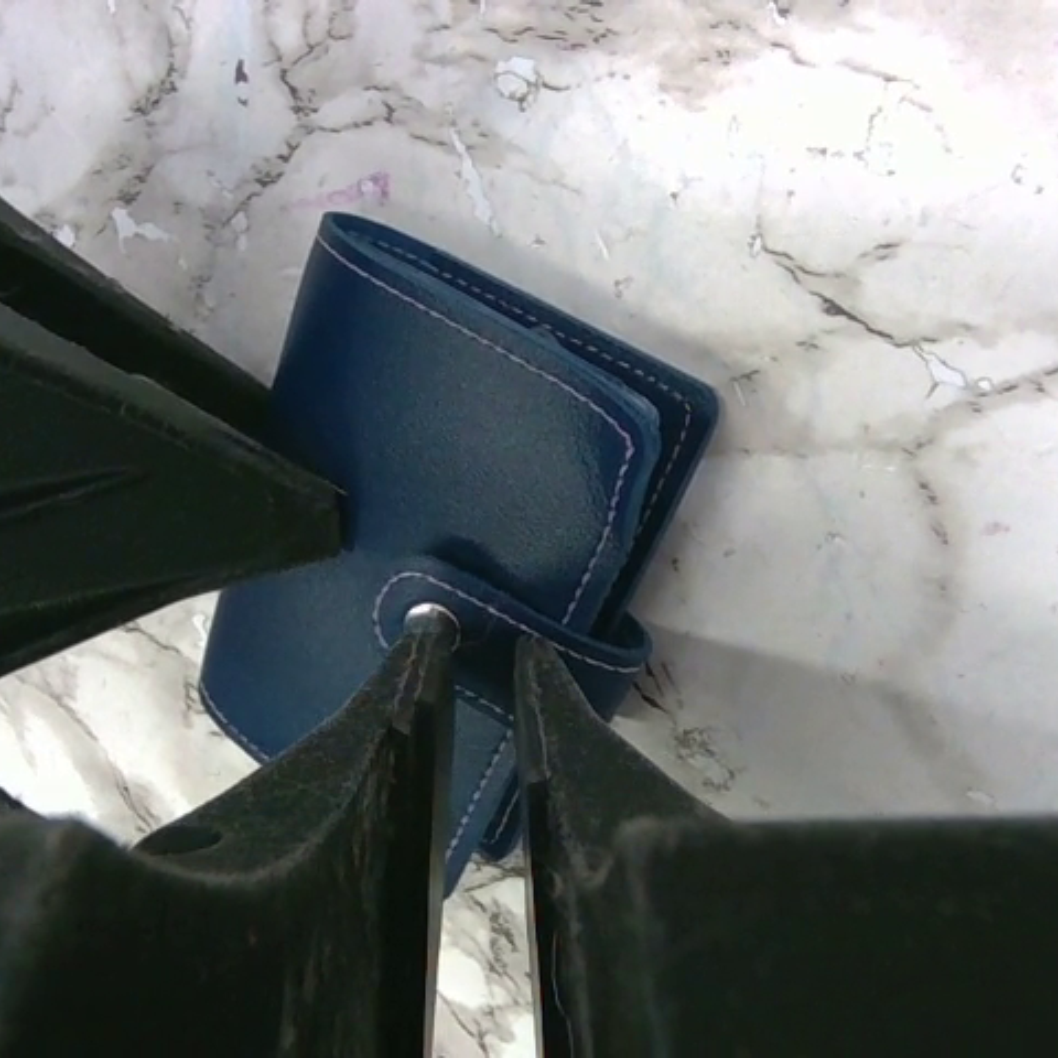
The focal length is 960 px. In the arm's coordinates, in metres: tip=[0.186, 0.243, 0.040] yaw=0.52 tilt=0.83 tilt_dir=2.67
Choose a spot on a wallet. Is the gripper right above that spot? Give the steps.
Wallet: pixel (505, 435)
Going straight down, the gripper lands at: (495, 647)
Offset right in the image: about 0.001 m
Offset up in the image: about 0.034 m
Image right, in the arm's axes = (cos(yaw), sin(yaw)) = (cos(0.52), sin(0.52)) = (0.868, 0.497)
Image up, in the arm's axes = (-sin(yaw), cos(yaw)) = (-0.497, 0.868)
Move = offset right * image right + offset up * image up = 0.001 * (0.868, 0.497) + 0.034 * (-0.497, 0.868) = (-0.016, 0.030) m
New position = tip + move = (0.186, 0.243) + (-0.016, 0.030) = (0.170, 0.273) m
Distance to move = sqrt((-0.016)^2 + 0.030^2) = 0.034 m
Lined up (within 0.02 m)? 0.034 >= 0.02, so no
